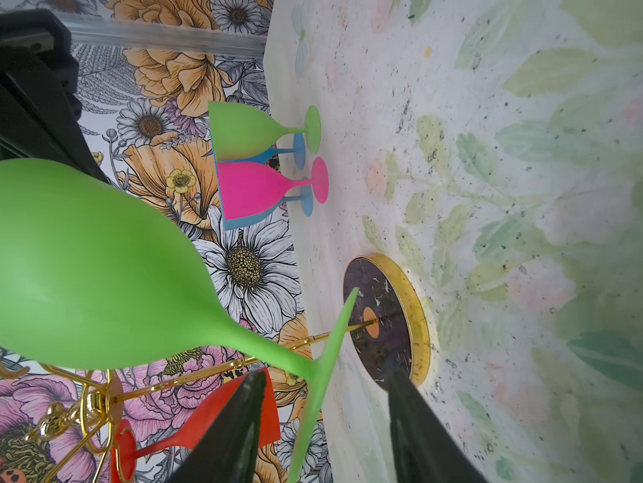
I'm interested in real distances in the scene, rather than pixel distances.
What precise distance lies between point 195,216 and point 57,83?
558 mm

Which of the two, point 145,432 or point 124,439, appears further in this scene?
point 145,432

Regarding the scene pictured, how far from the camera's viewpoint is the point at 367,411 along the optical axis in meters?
0.439

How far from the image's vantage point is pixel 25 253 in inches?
4.01

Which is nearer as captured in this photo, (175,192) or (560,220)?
(560,220)

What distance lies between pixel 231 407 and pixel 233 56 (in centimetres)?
89.1

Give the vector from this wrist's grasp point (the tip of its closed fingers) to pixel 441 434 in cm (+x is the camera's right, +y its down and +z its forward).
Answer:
(2.9, -0.3, -2.7)

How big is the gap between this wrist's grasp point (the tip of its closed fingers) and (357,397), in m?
0.423

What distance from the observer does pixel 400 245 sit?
29.4 centimetres

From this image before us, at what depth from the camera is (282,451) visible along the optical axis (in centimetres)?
69.5

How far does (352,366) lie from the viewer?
0.468 m

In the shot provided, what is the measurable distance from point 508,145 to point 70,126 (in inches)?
10.41

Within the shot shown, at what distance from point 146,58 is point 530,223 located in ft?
2.888

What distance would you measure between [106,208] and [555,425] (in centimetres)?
27.7

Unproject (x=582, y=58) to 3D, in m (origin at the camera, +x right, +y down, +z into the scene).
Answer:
(0.133, -0.087, 0.133)

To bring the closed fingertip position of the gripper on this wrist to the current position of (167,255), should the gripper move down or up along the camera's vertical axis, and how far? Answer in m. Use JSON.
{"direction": "up", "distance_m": 0.042}

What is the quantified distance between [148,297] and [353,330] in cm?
30.7

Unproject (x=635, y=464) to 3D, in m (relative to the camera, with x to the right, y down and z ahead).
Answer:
(0.162, 0.107, 0.141)

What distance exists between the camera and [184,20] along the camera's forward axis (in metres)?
0.666

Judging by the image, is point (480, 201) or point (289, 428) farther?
point (289, 428)

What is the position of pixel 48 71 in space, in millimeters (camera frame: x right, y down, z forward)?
(-149, -87, 148)

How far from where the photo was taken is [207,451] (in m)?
0.064

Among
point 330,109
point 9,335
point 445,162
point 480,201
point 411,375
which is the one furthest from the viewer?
point 330,109

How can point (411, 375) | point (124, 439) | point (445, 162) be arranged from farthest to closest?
1. point (124, 439)
2. point (411, 375)
3. point (445, 162)

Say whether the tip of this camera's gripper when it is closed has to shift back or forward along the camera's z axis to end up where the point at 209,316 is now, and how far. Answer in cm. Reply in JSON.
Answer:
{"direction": "forward", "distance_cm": 2.4}

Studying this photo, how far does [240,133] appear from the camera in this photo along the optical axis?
0.398 m

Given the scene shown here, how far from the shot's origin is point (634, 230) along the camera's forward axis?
0.416ft
